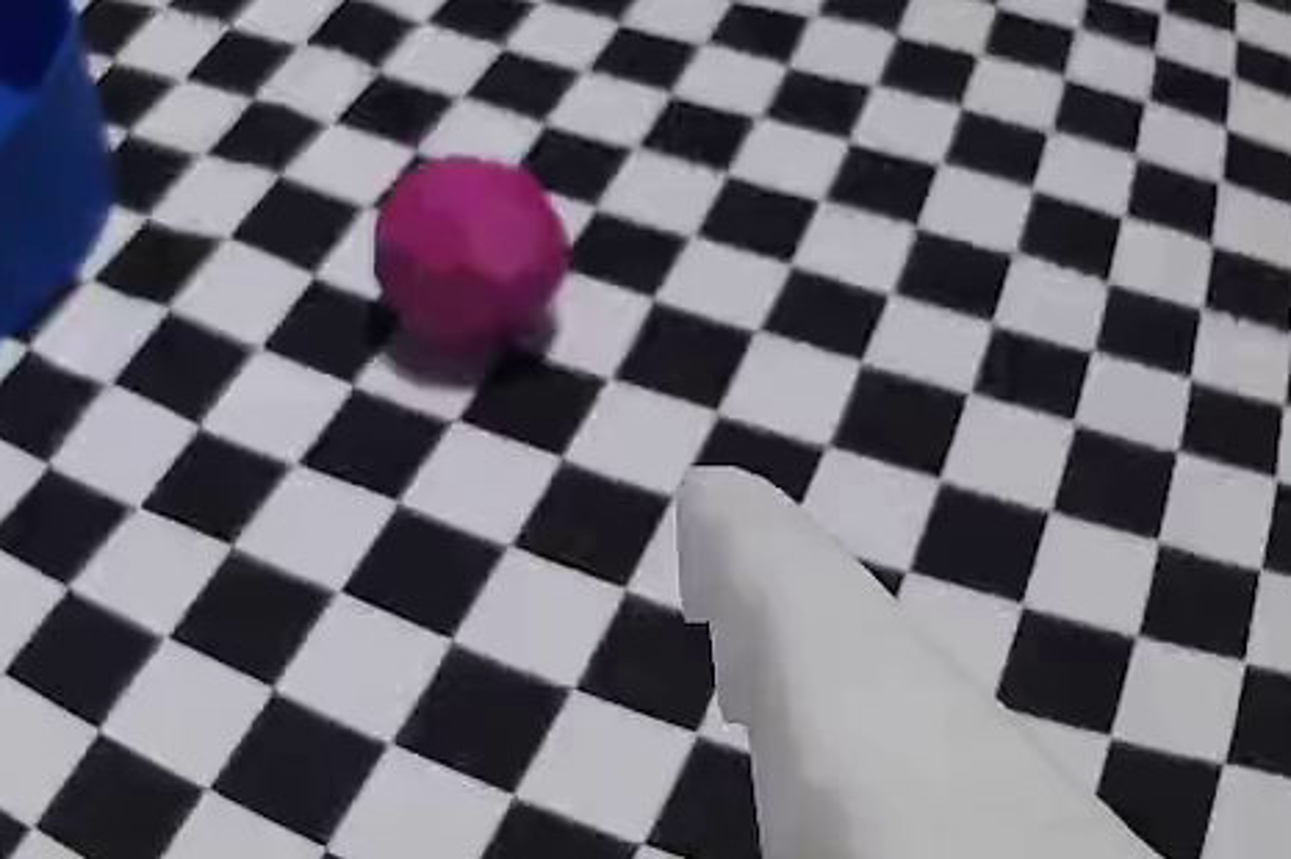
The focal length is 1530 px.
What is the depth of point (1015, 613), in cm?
22.6
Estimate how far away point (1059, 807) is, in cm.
7.2
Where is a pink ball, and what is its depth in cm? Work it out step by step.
Pixel: (475, 248)
Opposite edges: (378, 253), (566, 253)
Apparent size = 566 - 378 = 188 px
True size ~ 3.2 cm
Distance = focal length * true size / apparent size = 1530 * 3.2 / 188 = 26.0 cm
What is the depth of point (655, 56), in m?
0.34
